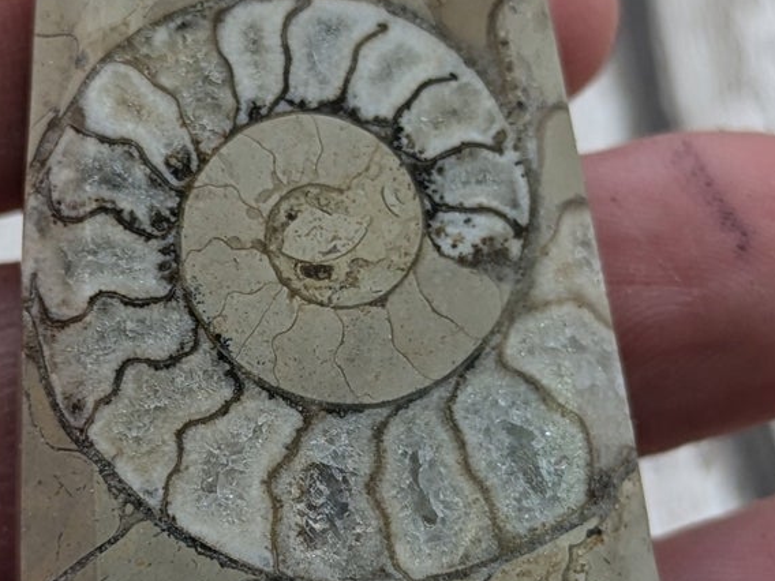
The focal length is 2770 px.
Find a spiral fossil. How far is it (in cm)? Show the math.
Location: (319, 295)
Edge pixels: (98, 68), (546, 533)
Apparent span = √((546 − 98)² + (533 − 68)²) = 646 px
True span ≈ 3.4 cm
Distance from the camera = focal length × true span / apparent span = 2770 × 3.4 / 646 = 14.6 cm
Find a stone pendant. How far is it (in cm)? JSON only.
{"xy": [330, 423], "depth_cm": 14.3}
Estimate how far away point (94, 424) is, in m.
0.14
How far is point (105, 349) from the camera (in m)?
0.14
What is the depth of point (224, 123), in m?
0.15
